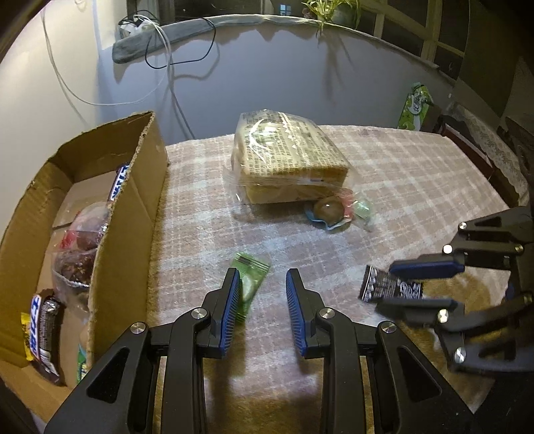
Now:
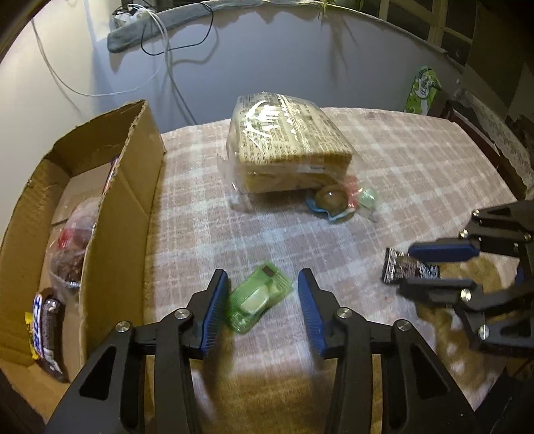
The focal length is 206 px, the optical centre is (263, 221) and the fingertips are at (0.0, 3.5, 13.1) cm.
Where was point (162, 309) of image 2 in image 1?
[166, 313]
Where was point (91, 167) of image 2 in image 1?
[94, 174]
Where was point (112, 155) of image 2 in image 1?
[117, 164]
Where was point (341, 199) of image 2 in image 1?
[337, 210]
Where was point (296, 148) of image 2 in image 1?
[297, 162]
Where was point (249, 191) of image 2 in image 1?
[252, 202]
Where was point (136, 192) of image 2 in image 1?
[143, 199]
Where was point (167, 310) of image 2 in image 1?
[172, 314]
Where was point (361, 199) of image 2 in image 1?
[357, 210]
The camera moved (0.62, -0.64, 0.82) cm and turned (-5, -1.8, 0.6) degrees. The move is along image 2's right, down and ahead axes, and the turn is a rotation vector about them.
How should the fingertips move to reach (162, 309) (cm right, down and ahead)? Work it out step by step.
Same point in image 1: (166, 313)
Lens distortion: noticeable, but triangulation still works here
Corrected for the turn = (166, 313) rotated by (5, 1.8, -0.6) degrees = (178, 292)
Shift in y = 292 - 309 = -17 px
Pixels from centre = 292 - 221 = 71 px
Depth = (focal length × move down - pixels from centre × move ahead) / shift = (206 × (-0.64) - 71 × 0.82) / (-17) = (-131.84 - 58.22) / (-17) = -190.06 / (-17) = 11.2 cm
Right of the camera ≈ -6.4 cm
Down from the camera ≈ 5.6 cm
From the fingertips = (right, down, depth) - fingertips = (-6.4, 5.6, 11.2) - (0.0, 3.5, 13.1) = (-6.4, 2.1, -1.9) cm
Between the fingers? no
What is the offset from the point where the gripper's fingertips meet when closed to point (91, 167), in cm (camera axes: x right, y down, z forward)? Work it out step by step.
Same point in image 1: (94, 174)
Lens distortion: too large to triangulate
Estimated depth ≈ 18.6 cm
Right of the camera ≈ -21.7 cm
Down from the camera ≈ -6.9 cm
From the fingertips = (right, down, depth) - fingertips = (-21.7, -6.9, 18.6) - (0.0, 3.5, 13.1) = (-21.7, -10.4, 5.5) cm
Between the fingers? no
